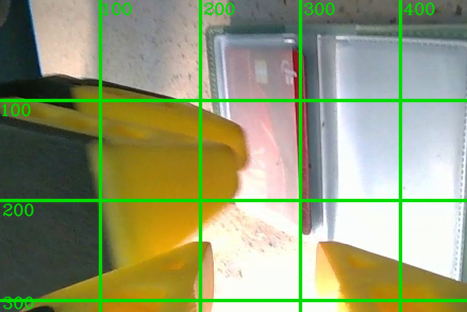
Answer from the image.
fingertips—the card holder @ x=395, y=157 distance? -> About 7.6 centimeters.
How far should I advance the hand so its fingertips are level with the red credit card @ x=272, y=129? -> 10.1 centimeters.
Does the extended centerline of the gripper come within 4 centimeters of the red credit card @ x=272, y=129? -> Yes
